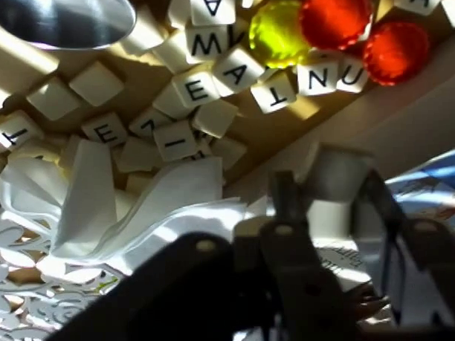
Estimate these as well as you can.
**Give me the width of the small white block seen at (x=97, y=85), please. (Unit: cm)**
1.9 centimeters

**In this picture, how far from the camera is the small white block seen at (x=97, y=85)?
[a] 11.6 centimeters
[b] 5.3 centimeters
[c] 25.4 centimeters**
[c] 25.4 centimeters

